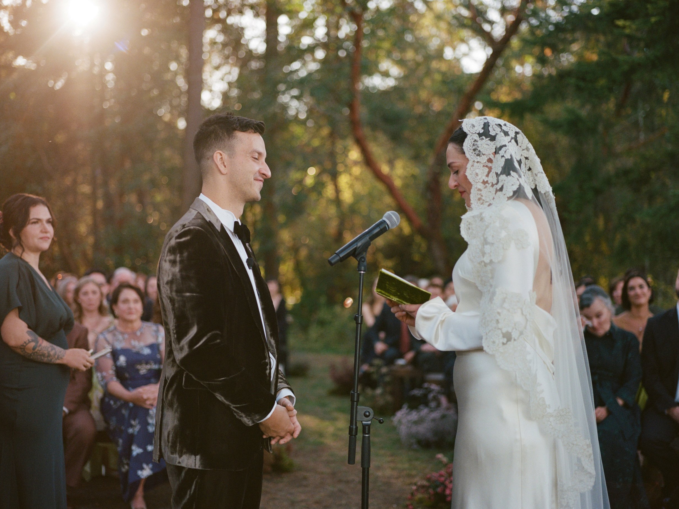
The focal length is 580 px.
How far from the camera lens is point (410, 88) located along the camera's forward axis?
1900 cm

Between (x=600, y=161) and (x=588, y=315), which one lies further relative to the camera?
(x=600, y=161)

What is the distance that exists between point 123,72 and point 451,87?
877cm

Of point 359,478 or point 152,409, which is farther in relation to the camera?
point 359,478

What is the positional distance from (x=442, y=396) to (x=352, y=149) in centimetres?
1599

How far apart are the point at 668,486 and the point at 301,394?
756cm

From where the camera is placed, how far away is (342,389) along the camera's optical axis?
1146cm

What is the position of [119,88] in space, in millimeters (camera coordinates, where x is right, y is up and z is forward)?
(-6195, 4675, 16451)

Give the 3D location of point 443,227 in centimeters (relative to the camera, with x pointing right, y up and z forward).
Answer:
(331, 85, 1855)

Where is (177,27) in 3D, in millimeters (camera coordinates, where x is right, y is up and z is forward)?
(-3392, 4771, 12255)

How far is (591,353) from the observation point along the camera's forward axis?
506cm

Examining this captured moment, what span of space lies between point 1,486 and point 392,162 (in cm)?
1942

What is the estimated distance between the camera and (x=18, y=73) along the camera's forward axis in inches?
223

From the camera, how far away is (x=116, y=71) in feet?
51.4

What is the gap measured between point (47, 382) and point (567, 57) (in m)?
11.1

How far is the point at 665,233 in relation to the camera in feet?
24.7

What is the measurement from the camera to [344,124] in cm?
1661

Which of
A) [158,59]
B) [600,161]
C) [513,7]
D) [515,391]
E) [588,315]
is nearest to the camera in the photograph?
[515,391]

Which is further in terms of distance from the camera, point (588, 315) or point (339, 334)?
point (339, 334)

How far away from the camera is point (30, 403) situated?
357cm

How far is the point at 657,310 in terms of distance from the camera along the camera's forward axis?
721cm

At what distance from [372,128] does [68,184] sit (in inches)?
381

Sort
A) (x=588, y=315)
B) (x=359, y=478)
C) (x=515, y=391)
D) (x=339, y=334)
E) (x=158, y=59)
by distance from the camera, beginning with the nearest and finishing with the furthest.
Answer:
(x=515, y=391), (x=588, y=315), (x=359, y=478), (x=158, y=59), (x=339, y=334)
